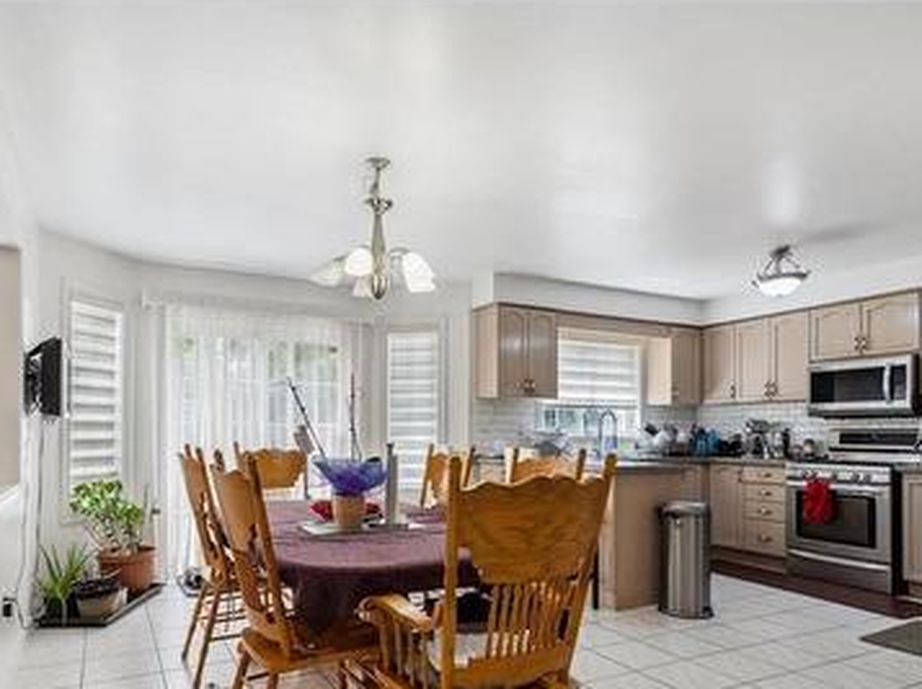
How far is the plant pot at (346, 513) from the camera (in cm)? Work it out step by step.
Edges: (349, 494), (349, 532)
Real span ≈ 14.1 cm
Span in the image = 532 − 494 = 38 px
Focal length ≈ 640 px
Distance = focal length × real span / span in the image = 640 × 14.1 / 38 = 237.5 cm
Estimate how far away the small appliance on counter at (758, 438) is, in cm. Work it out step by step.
Edges: (758, 419), (758, 458)
Real span ≈ 35.0 cm
Span in the image = 458 − 419 = 39 px
Distance = focal length × real span / span in the image = 640 × 35.0 / 39 = 574.4 cm
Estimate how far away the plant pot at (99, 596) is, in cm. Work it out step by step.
Edges: (72, 599), (126, 599)
Real span ≈ 31.0 cm
Span in the image = 126 − 72 = 54 px
Distance = focal length × real span / span in the image = 640 × 31.0 / 54 = 367.4 cm
